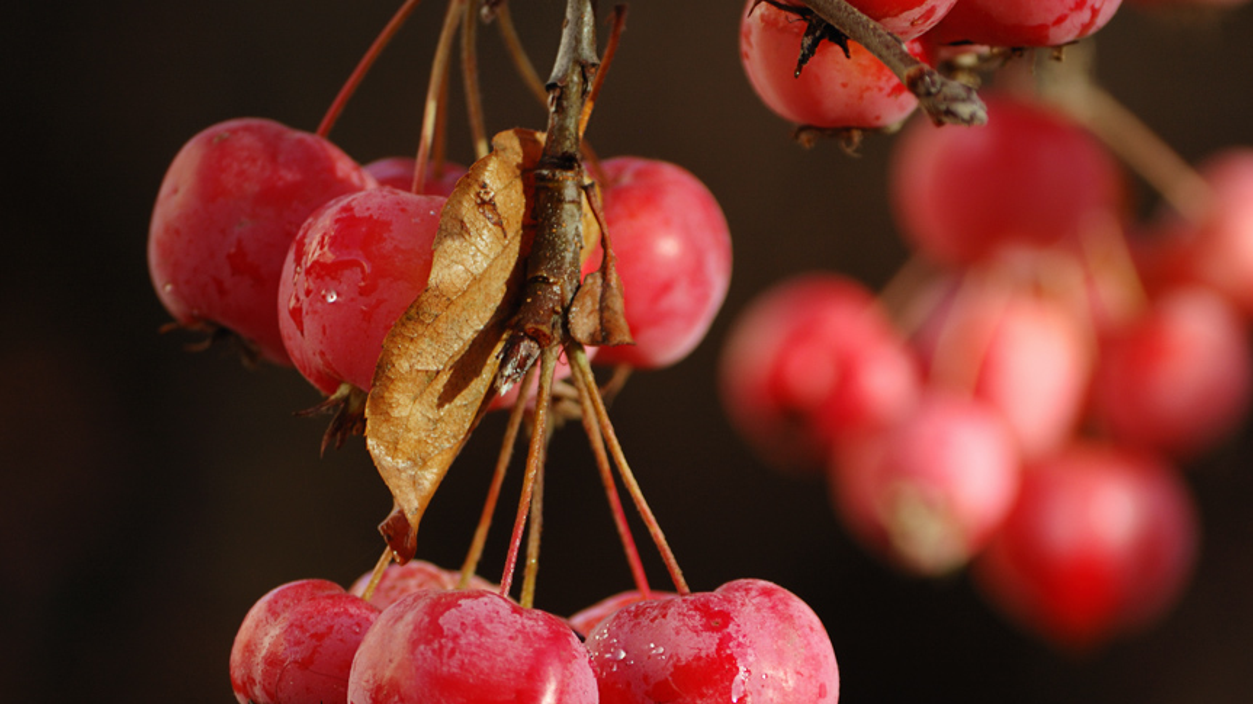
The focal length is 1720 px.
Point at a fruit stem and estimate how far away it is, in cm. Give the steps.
Position in the image: (623, 466)
Edge pixels: (571, 341), (684, 594)
Size in the image = √((684 - 571)² + (594 - 341)²) = 277 px
Physical size ≈ 2.6 cm
Distance from the camera = focal length × physical size / size in the image = 1720 × 2.6 / 277 = 16.1 cm
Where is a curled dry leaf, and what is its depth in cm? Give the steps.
Position in the image: (453, 334)
Edge pixels: (389, 546), (520, 131)
Size in the image = √((520 - 389)² + (546 - 131)²) = 435 px
Physical size ≈ 3.9 cm
Distance from the camera = focal length × physical size / size in the image = 1720 × 3.9 / 435 = 15.4 cm
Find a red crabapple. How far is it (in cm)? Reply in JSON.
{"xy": [713, 698], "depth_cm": 16.0}
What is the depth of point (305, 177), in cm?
17.7
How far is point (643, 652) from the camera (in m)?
0.16
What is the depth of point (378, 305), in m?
0.16
